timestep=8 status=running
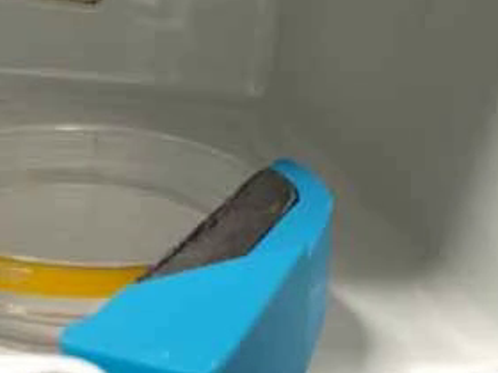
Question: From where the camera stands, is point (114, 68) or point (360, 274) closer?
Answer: Point (360, 274)

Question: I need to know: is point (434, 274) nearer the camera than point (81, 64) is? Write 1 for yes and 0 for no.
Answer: 1

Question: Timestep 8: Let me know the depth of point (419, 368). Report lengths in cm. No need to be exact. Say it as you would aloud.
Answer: Sixteen centimetres

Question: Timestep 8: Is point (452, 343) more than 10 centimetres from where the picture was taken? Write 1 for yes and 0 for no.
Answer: 1

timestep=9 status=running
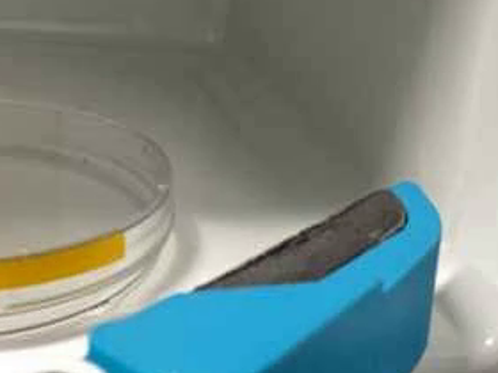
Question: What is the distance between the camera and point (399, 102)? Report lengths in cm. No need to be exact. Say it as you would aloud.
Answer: Twenty-two centimetres

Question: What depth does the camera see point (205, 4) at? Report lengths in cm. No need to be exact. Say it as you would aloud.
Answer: Thirty-eight centimetres

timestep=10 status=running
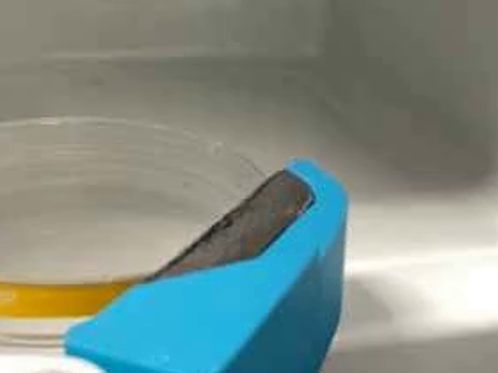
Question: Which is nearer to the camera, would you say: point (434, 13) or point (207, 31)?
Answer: Point (434, 13)

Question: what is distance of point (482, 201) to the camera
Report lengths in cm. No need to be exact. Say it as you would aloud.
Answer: Twenty-five centimetres

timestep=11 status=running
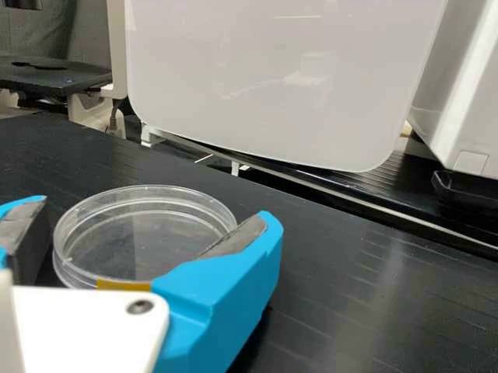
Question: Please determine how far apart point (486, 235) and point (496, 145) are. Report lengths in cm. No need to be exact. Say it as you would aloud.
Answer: Six centimetres

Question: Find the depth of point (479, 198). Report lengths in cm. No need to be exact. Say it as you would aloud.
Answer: Twenty-four centimetres

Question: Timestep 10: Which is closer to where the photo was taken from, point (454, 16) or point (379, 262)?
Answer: Point (379, 262)

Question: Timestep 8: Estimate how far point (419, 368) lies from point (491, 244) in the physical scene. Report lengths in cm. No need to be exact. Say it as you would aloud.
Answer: Four centimetres

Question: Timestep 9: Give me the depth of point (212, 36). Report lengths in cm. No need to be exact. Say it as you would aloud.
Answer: Thirty-nine centimetres

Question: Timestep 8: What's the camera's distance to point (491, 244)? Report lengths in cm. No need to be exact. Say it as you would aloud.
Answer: Eighteen centimetres

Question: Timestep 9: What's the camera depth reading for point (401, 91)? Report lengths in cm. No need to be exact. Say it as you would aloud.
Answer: Twenty-two centimetres

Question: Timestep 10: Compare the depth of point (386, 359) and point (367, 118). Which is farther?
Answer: Point (367, 118)

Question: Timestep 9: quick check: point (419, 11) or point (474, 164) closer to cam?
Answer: Point (474, 164)

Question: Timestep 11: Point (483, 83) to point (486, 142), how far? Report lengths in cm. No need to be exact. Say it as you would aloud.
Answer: Four centimetres

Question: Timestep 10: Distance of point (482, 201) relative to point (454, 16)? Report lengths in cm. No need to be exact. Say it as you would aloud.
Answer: Eight centimetres

